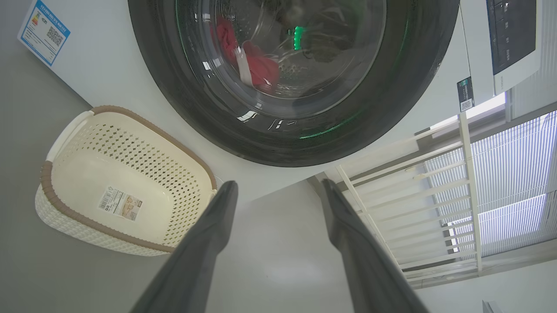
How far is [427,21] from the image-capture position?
11.41 inches

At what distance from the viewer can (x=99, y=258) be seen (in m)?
0.395

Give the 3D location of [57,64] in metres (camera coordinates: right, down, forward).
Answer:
(-0.456, -0.214, 0.407)

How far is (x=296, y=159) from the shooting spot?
0.444 m

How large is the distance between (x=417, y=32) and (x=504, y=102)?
4.979 ft

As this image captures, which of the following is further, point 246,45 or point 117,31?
point 246,45

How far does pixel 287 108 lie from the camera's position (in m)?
0.453

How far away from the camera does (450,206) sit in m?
1.762

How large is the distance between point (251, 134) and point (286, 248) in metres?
0.716

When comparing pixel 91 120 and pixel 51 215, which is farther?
pixel 91 120

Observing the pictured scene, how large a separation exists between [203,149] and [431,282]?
331.4 centimetres

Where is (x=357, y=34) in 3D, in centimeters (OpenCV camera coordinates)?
(14.3, -24.1, 37.3)

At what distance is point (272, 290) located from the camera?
78.3 cm

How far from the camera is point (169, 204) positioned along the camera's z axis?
559 mm

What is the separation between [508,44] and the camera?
33.6 centimetres

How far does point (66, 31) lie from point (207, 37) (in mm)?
266

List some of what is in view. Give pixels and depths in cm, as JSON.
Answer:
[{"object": "white railing", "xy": [413, 196], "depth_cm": 177.2}]

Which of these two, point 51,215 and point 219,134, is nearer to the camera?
point 51,215
